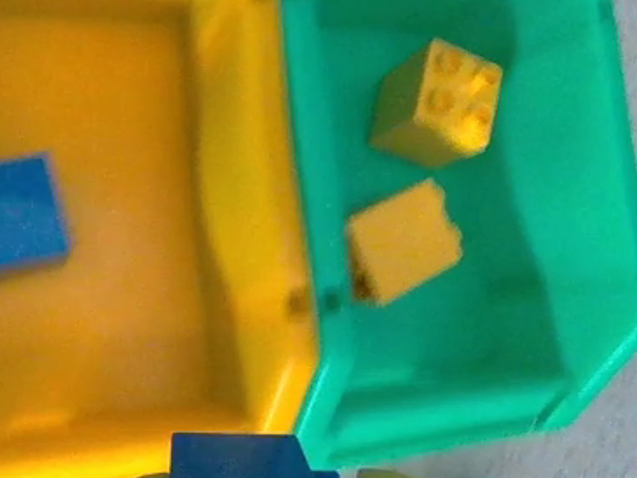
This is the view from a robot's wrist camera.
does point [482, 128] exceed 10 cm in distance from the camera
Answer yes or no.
yes

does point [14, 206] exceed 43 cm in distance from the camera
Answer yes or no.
no

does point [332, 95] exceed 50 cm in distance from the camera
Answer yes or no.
no

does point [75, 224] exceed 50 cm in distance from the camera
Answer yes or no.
no

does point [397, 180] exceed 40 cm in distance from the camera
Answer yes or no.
no

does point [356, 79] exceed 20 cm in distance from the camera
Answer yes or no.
yes

